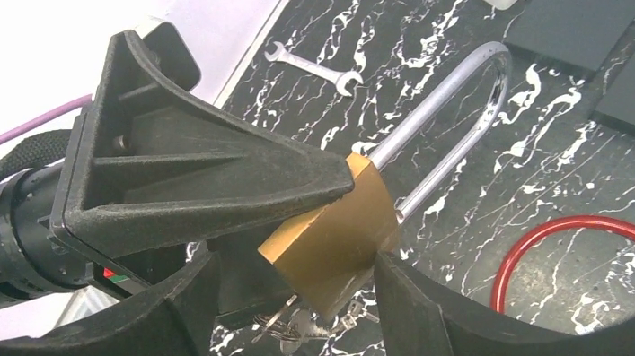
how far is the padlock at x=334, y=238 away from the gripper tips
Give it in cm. About 3.2 centimeters
